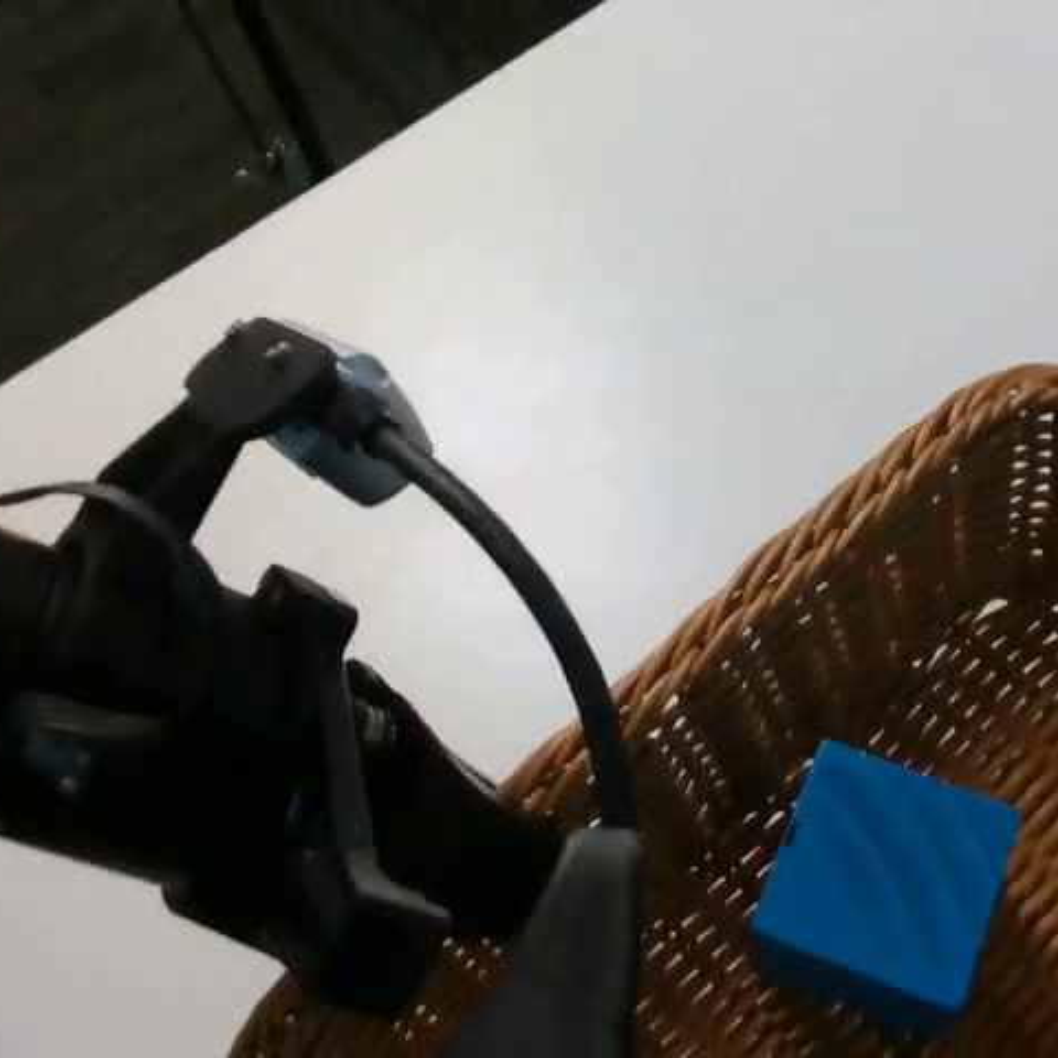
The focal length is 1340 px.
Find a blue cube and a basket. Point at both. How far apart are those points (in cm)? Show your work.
Blue cube: at (884, 882), depth ≈ 32.8 cm
Basket: at (1056, 605), depth ≈ 45.2 cm
Gap in the image plane ≈ 10.3 cm
Depth gap = 45.2 − 32.8 = 12.4 cm
Distance = √(gap in the image plane² + depth gap²) = √(10.3² + 12.4²) = 16.1 cm
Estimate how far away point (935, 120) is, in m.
0.639
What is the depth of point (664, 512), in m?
0.545
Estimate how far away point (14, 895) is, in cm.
49.9
